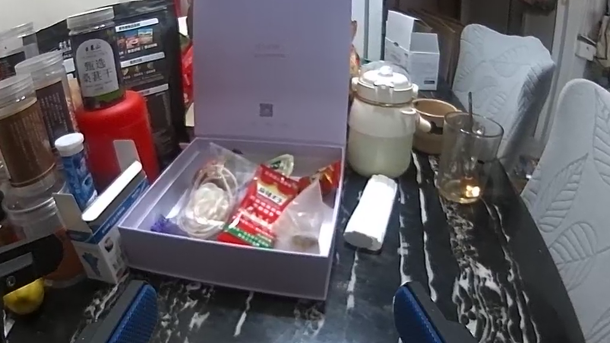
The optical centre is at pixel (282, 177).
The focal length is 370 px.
(1) x, y, z in millimeters of the white jar relative to the camera (x right, y forward, z up)?
Solution: (142, 463, 86)
(2) Identify the red spicy snack packet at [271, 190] and give its position relative to the camera as x, y, z in millimeters, using the axes x right, y forward, z up.
Solution: (-5, 444, -8)
